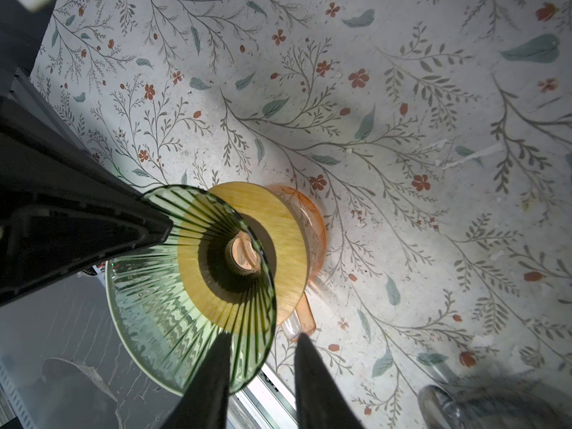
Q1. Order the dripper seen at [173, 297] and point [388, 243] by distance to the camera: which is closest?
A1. dripper seen at [173, 297]

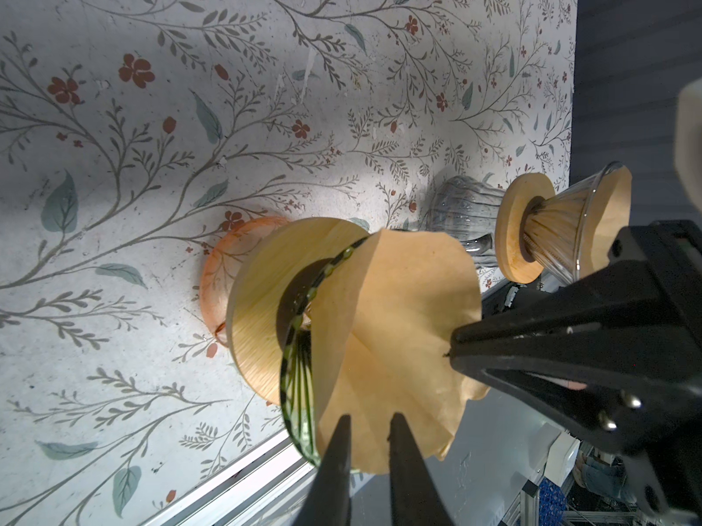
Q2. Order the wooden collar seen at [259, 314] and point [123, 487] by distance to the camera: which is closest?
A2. wooden collar seen at [259, 314]

